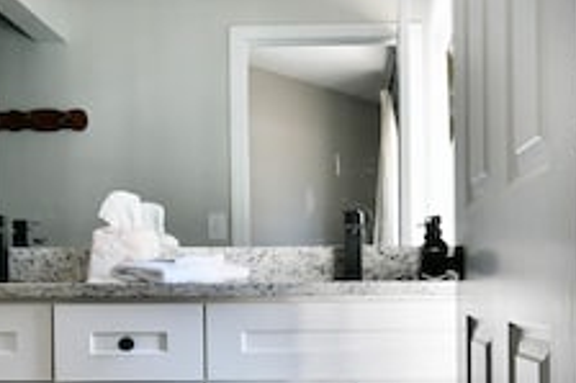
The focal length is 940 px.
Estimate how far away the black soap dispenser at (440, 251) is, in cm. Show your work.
Edges: (437, 214), (437, 278)
Real size ≈ 15.7 cm
Apparent size = 278 − 214 = 64 px
Depth = focal length × real size ÷ apparent size = 940 × 15.7 ÷ 64 = 230.6 cm
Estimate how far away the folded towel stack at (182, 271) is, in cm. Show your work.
Edges: (114, 270), (247, 268)
Real size ≈ 32.2 cm
Apparent size = √((247 − 114)² + (270 − 268)²) = 133 px
Depth = focal length × real size ÷ apparent size = 940 × 32.2 ÷ 133 = 227.6 cm
